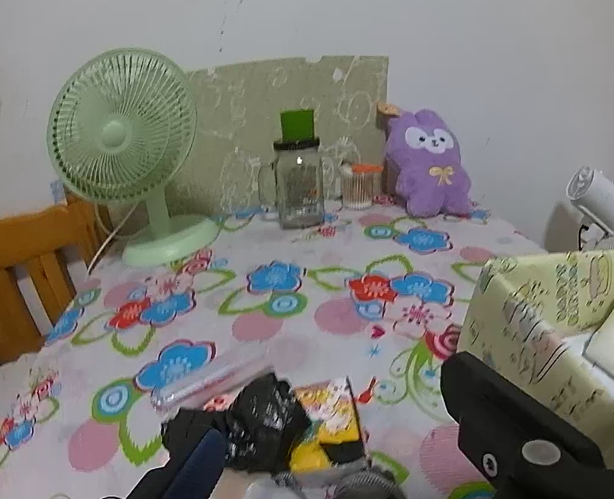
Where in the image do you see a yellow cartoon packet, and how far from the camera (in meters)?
(330,425), 0.219 meters

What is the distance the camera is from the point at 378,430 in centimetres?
23.7

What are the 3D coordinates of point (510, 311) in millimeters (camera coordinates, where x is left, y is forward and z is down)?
(-124, 203, 35)

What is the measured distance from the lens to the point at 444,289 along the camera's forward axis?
0.396 meters

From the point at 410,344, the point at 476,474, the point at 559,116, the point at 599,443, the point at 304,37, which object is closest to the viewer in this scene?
the point at 599,443

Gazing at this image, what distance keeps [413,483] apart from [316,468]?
2.51 inches

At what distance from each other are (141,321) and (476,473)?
14.87 inches

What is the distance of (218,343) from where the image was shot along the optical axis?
35.1cm

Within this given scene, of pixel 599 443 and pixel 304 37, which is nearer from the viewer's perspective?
pixel 599 443

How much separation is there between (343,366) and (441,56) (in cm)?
63.0

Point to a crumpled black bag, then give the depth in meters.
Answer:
[263, 422], 0.197 meters

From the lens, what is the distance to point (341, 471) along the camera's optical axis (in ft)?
0.634

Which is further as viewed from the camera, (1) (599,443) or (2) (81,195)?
(2) (81,195)

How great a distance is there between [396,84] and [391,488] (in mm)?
676

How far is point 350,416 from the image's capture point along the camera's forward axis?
22.3 cm

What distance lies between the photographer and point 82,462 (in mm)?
227

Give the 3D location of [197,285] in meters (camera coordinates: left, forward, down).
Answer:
(0.140, 0.465, 0.042)

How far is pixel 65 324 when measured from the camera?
0.422 meters

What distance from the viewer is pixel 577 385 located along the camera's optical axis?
138 millimetres
